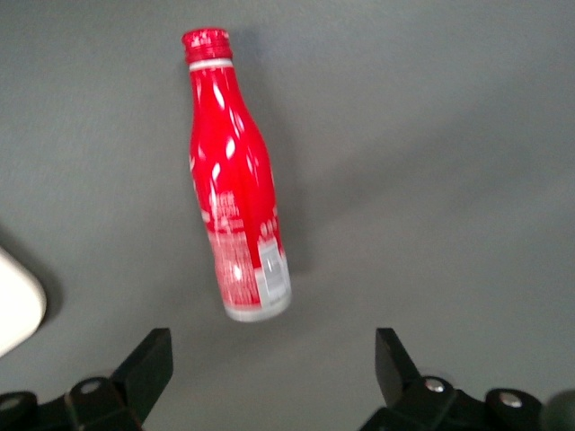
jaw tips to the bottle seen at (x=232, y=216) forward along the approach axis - 6.0cm
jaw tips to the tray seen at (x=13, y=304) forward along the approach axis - 8.9cm
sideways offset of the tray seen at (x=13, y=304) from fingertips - left: 19.2cm
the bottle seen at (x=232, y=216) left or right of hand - left
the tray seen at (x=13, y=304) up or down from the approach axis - down
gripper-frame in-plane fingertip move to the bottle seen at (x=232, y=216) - left: 2.6cm / up: 4.5cm
